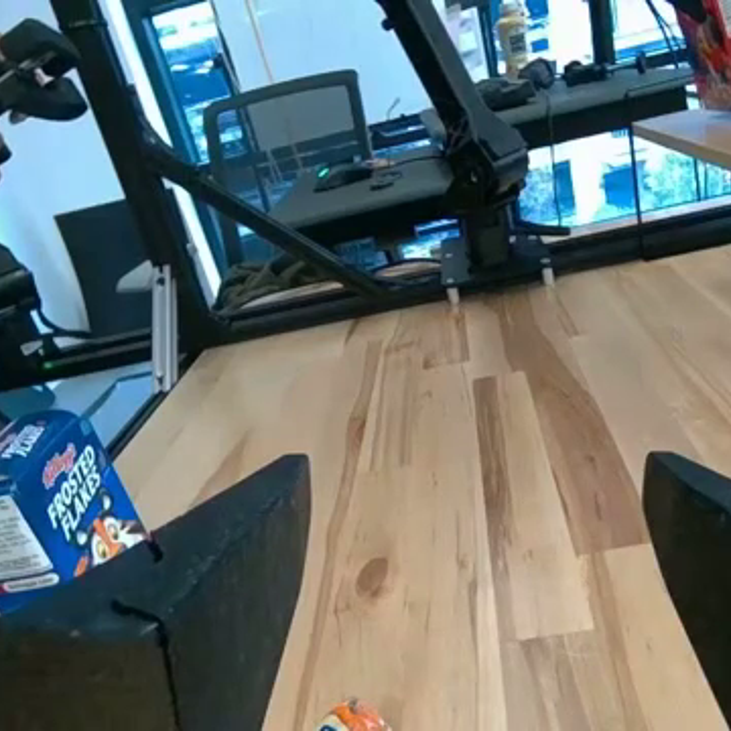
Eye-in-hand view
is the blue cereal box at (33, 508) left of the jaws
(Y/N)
Y

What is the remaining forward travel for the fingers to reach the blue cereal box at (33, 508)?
158 millimetres from the fingertips.

